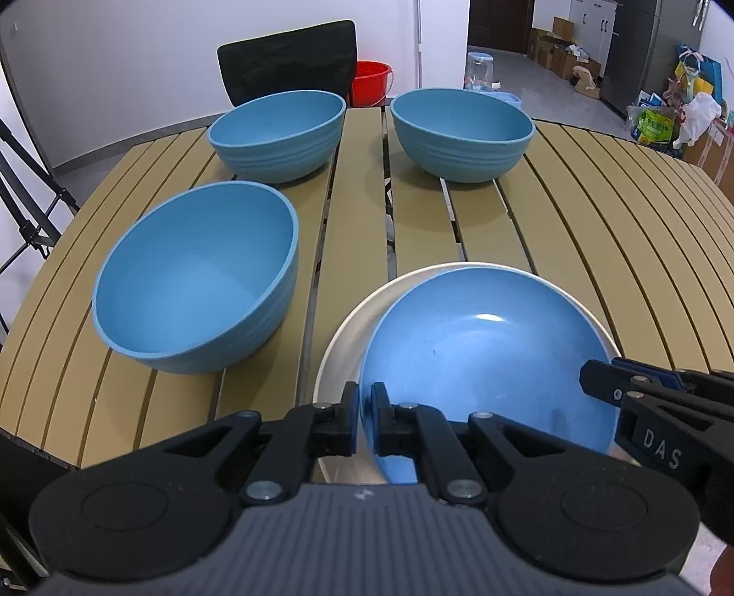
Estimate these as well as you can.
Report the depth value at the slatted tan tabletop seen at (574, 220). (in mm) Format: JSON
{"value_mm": 301}
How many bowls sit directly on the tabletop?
Three bowls
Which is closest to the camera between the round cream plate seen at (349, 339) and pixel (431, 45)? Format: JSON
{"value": "round cream plate seen at (349, 339)"}
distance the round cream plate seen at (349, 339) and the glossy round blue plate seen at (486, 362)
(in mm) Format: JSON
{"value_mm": 85}
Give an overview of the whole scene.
A slatted tan table holds several blue dishes, one of them resting on a round cream plate in front of a black gripper. Behind the table are a black chair back, a red bucket and a pale wall. Farther back, a doorway area shows cardboard boxes and assorted bags on the floor.
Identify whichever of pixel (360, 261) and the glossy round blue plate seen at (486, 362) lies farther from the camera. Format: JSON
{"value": "pixel (360, 261)"}
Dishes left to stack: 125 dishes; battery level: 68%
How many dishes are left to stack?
125 dishes
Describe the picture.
A black gripper reaches over a slatted tan table holding blue dishes and a round cream plate.
